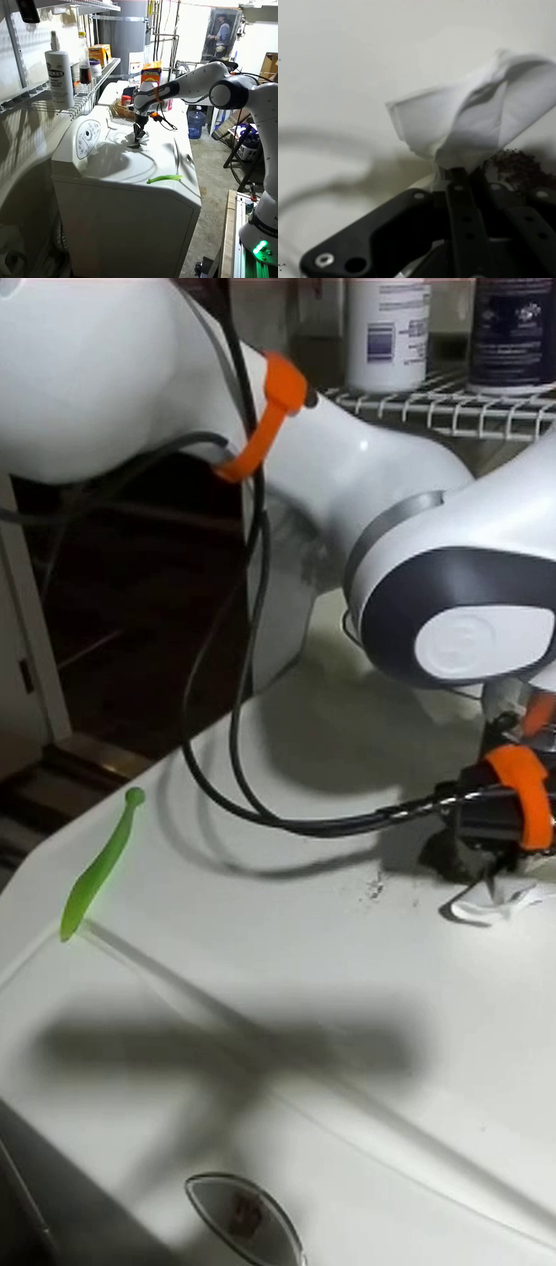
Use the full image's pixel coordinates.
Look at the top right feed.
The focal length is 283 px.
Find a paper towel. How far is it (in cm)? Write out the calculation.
Position in the image: (471, 115)
Opposite edges: (475, 71), (509, 143)
Apparent span = sqrt((509 - 475)^2 + (143 - 71)^2) = 80 px
Actual span ≈ 4.1 cm
Depth = focal length * actual span / apparent span = 283 * 4.1 / 80 = 14.5 cm
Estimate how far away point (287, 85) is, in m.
0.14
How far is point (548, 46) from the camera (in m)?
0.14
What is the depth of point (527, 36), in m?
0.14
